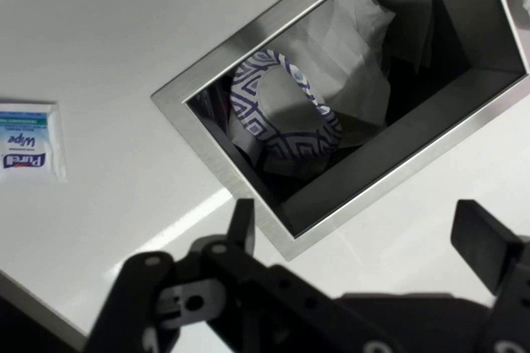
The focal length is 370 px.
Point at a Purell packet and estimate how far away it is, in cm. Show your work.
Position in the image: (18, 127)
Edge pixels: (18, 103), (18, 181)
Size in pixels = 181 − 103 = 78 px
Real size ≈ 5.8 cm
Distance = focal length × real size / size in pixels = 370 × 5.8 / 78 = 27.5 cm
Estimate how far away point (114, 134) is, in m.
0.277
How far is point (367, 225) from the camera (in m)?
0.349
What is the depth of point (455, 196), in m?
0.356
